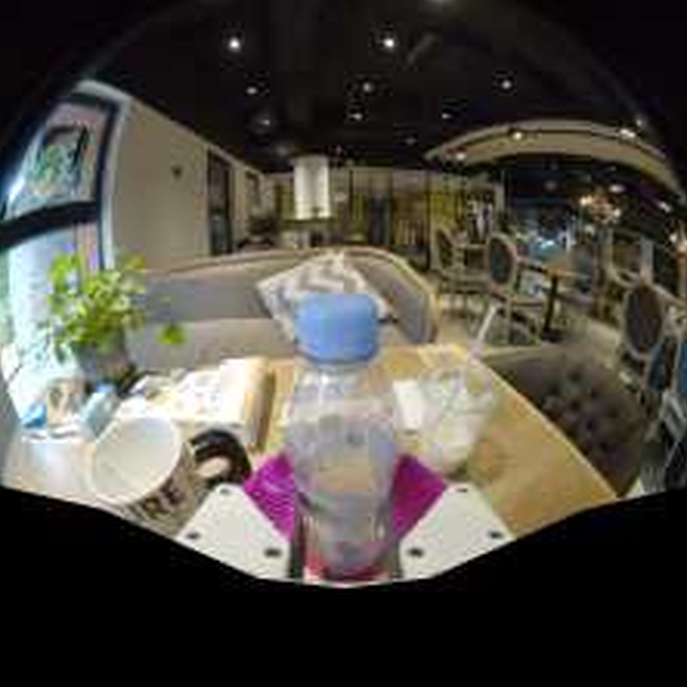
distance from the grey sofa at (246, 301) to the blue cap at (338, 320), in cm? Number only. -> 135.3
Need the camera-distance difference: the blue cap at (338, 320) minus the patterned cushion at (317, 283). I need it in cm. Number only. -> -108.2
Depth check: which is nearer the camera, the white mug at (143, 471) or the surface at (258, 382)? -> white mug at (143, 471)
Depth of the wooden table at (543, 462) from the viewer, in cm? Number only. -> 24.4
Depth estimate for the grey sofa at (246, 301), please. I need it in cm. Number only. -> 131.7
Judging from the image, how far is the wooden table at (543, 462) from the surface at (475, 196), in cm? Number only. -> 696.5
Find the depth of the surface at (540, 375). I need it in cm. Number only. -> 63.7
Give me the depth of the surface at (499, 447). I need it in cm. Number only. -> 28.7
